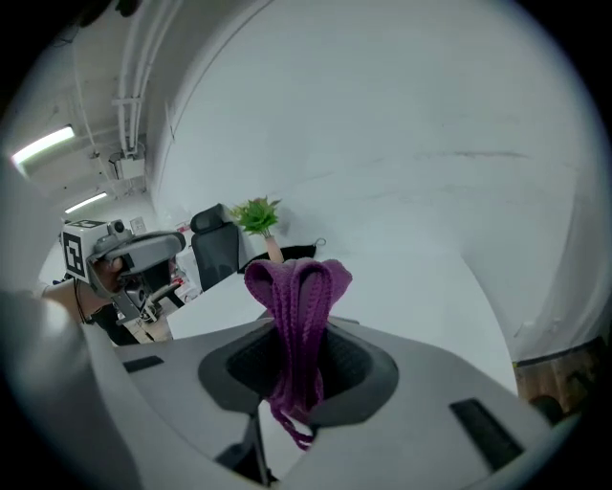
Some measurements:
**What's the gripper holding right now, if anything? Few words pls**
A bunched purple cloth

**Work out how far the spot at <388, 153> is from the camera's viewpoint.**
about 355 millimetres

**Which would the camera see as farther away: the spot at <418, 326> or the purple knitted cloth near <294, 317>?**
the spot at <418, 326>

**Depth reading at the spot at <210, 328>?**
about 331 millimetres

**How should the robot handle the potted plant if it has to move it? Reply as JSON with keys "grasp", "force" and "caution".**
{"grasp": "around the vase, not the leaves", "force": "gentle but secure", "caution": "keep it upright and move slowly so it doesn't tip"}

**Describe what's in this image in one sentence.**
A wide-angle wrist view shows a gripper holding a bunched purple cloth over a white table, with a leafy green plant, a dark office chair and another handheld device with a black-and-white marker in the background.

